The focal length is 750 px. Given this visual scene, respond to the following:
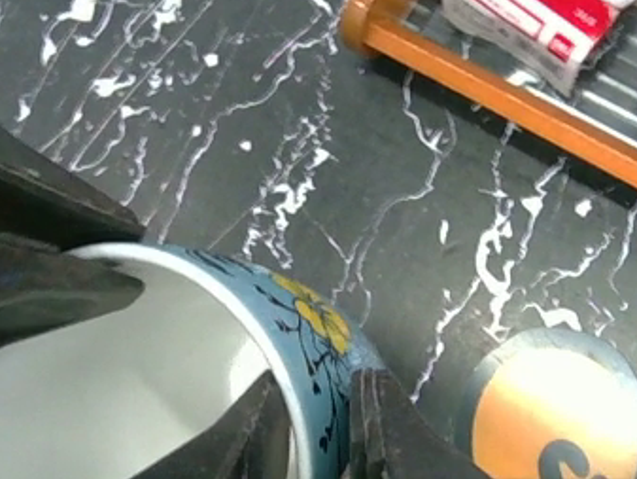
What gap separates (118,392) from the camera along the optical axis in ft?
0.62

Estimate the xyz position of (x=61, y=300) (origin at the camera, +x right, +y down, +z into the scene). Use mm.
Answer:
(-43, 10, 127)

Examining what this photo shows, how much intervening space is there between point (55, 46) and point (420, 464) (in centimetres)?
36.2

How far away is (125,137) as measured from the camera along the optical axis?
37.3cm

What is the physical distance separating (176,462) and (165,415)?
0.371ft

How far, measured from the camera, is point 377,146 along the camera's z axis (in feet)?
1.11

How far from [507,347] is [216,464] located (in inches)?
9.15

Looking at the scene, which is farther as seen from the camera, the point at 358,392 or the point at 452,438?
the point at 452,438

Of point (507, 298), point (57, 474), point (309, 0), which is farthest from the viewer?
point (309, 0)

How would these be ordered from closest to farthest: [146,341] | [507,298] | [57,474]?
1. [57,474]
2. [146,341]
3. [507,298]

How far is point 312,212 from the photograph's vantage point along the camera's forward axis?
13.37 inches

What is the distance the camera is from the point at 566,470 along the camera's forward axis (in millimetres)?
286

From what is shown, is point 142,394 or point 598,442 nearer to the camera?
point 142,394

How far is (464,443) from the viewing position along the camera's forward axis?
0.30m

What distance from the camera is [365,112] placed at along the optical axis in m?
0.34

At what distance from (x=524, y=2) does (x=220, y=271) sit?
21.5 centimetres

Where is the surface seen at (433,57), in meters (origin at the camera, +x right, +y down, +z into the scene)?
(0.047, -0.073, 0.307)

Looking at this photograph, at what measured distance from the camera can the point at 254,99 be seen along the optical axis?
14.18 inches

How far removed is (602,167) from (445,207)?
0.07m

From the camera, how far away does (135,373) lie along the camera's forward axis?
7.55 inches

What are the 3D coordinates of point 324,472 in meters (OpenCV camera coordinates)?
(0.001, 0.042, 0.133)

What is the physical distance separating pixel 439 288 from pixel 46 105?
22.1 cm

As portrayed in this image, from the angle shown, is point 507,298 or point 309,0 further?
point 309,0
